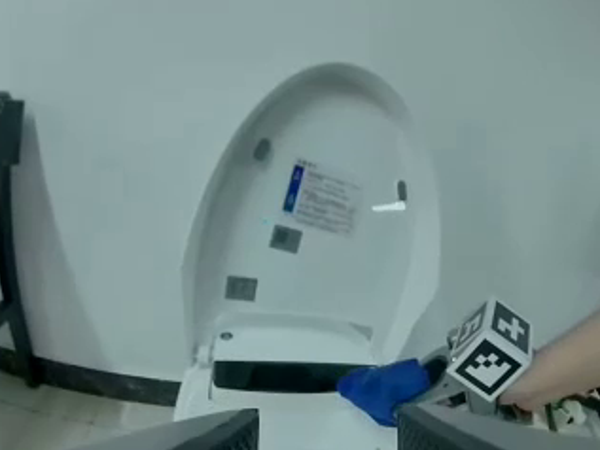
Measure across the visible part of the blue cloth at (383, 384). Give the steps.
Actual span: about 9.2 cm
Edges: (361, 408), (407, 360)
Apparent span = sqrt((407 - 361)^2 + (408 - 360)^2) = 66 px
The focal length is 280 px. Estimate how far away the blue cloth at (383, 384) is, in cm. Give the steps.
Distance = focal length * actual span / apparent span = 280 * 9.2 / 66 = 39.0 cm
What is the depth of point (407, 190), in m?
0.522
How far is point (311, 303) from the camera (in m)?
0.518
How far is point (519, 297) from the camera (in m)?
0.928
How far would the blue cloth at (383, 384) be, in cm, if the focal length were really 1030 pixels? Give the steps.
Distance = focal length * actual span / apparent span = 1030 * 9.2 / 66 = 143.6 cm
